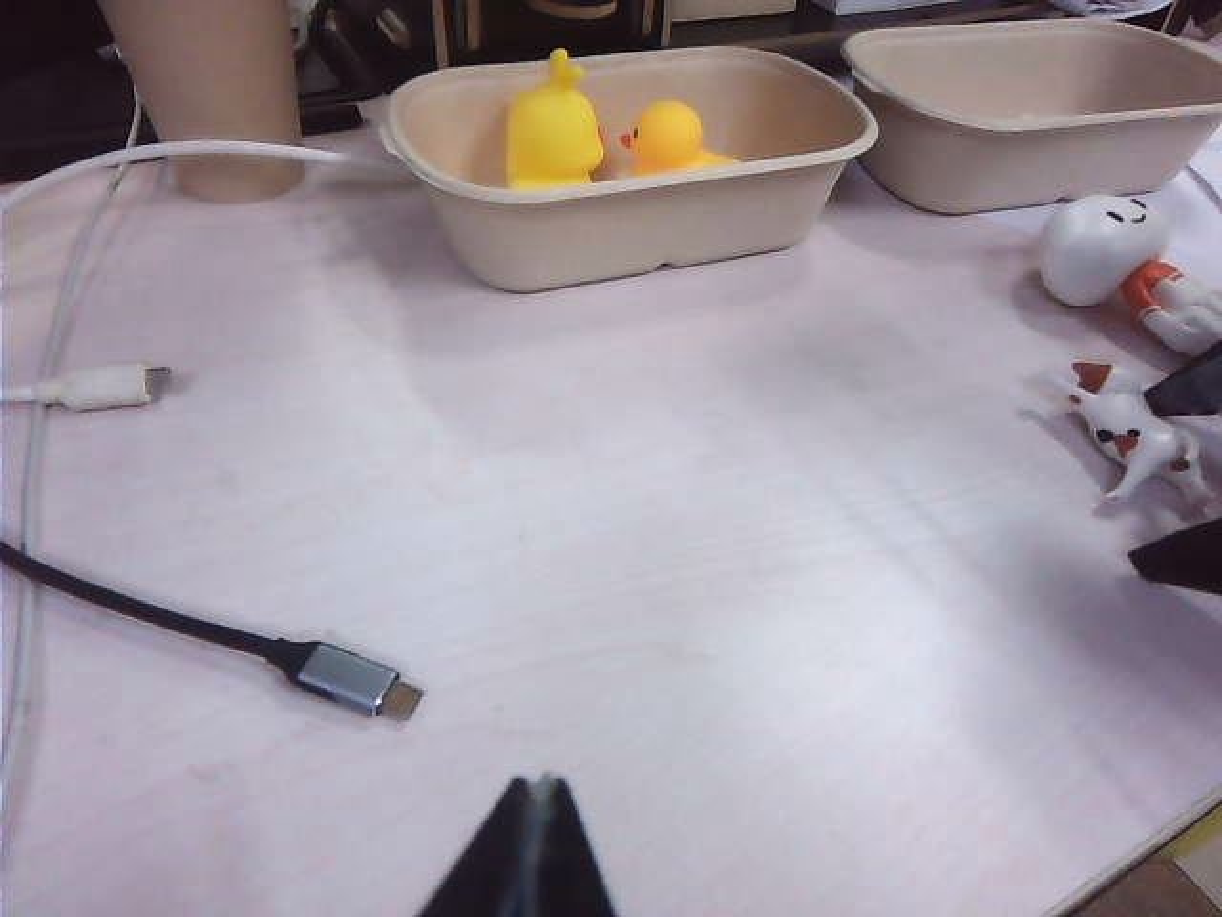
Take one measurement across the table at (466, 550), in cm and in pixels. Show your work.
Real size ≈ 29.6 cm
Endpoints: (44, 550), (1119, 550)
Size in pixels = 1119 - 44 = 1075 px
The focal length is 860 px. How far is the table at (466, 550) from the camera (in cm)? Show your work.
Distance from the camera = focal length * real size / size in pixels = 860 * 29.6 / 1075 = 23.7 cm
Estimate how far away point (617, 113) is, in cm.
37.6
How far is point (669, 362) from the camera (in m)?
0.303
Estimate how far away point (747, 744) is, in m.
0.202
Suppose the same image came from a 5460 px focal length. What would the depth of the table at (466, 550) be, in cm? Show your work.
Distance from the camera = focal length * real size / size in pixels = 5460 * 29.6 / 1075 = 150.3 cm
